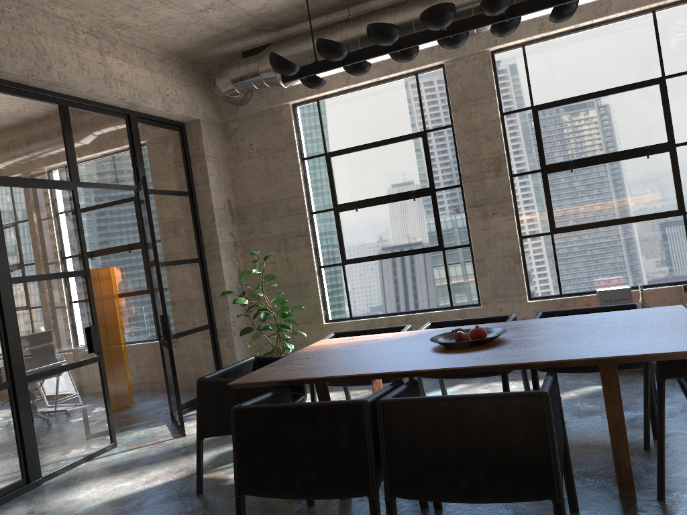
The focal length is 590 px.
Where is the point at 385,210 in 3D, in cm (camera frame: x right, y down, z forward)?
(46, -52, 648)

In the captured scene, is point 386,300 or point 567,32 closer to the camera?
point 567,32

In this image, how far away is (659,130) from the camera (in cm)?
545

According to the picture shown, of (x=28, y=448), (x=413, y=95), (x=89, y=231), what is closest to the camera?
(x=28, y=448)

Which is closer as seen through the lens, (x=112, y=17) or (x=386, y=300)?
(x=112, y=17)

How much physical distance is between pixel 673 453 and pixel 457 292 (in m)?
3.10

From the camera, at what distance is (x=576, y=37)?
5.67m

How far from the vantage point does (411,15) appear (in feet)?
17.8

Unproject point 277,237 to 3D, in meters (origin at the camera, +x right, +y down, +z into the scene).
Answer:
(-0.77, -0.24, 6.91)

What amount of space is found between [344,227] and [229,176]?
1566 millimetres

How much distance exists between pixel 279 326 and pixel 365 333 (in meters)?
1.82

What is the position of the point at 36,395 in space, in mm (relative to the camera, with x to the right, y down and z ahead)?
(-2355, 1063, 4565)

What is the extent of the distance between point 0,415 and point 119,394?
2636 millimetres

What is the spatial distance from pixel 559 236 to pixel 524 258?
39cm

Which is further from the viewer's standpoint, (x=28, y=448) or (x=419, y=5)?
(x=419, y=5)

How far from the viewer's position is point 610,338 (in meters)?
2.91

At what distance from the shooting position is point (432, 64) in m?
6.08

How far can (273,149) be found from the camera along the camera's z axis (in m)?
6.86

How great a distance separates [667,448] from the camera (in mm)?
3360

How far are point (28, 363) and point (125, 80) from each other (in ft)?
8.98

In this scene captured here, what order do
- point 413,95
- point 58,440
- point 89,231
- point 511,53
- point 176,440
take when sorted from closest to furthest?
point 58,440
point 176,440
point 511,53
point 413,95
point 89,231

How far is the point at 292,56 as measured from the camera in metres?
5.89

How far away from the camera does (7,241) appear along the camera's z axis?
452cm
